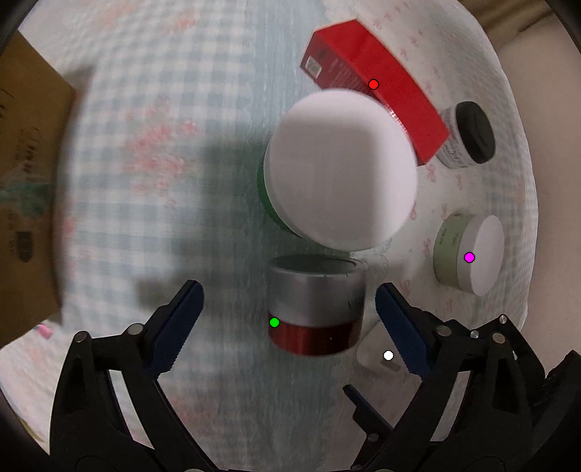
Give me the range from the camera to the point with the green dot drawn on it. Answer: Roughly 9.8 cm
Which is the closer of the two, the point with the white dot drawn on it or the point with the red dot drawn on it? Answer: The point with the red dot drawn on it
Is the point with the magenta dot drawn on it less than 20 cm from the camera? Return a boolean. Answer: True
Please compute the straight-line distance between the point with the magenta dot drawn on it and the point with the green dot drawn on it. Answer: Roughly 13.5 cm
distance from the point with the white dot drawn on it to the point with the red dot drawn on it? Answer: Roughly 18.6 cm
